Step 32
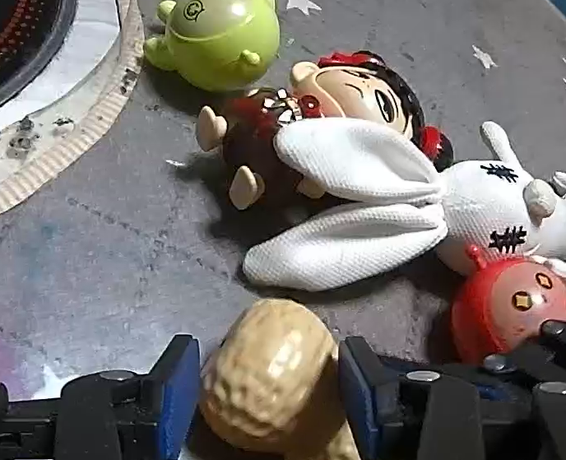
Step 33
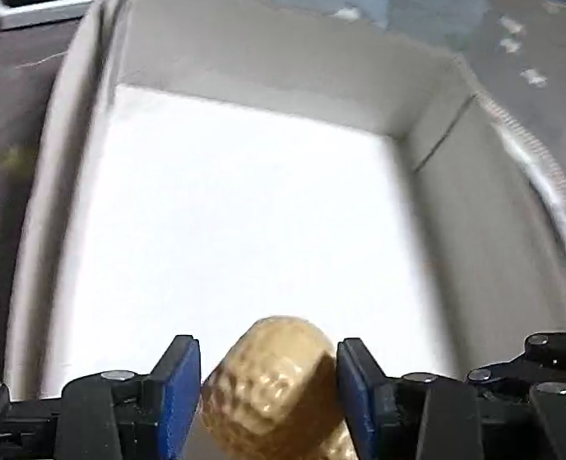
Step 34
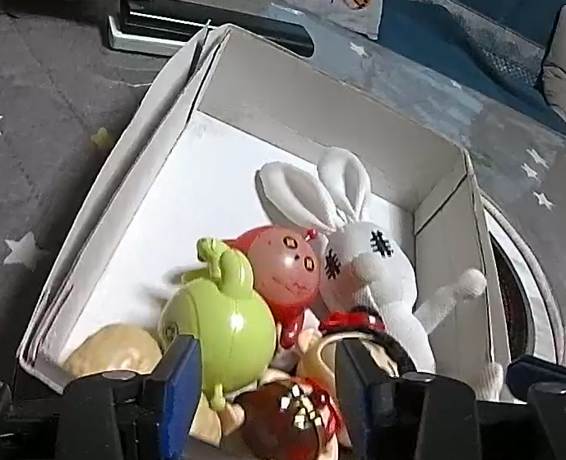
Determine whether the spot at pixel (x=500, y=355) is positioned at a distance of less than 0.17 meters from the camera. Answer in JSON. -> {"estimate": false}
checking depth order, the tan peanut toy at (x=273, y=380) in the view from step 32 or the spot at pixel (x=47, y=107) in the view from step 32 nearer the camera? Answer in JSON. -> {"estimate": "tan peanut toy at (x=273, y=380) in the view from step 32"}
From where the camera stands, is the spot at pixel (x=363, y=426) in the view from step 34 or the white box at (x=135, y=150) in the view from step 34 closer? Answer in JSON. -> {"estimate": "spot at pixel (x=363, y=426) in the view from step 34"}
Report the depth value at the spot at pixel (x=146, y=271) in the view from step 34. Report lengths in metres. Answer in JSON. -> {"estimate_m": 0.311}
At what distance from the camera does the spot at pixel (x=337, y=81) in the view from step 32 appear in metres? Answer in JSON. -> {"estimate_m": 0.238}
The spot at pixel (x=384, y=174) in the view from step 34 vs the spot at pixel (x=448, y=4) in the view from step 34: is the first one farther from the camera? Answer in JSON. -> {"estimate": false}
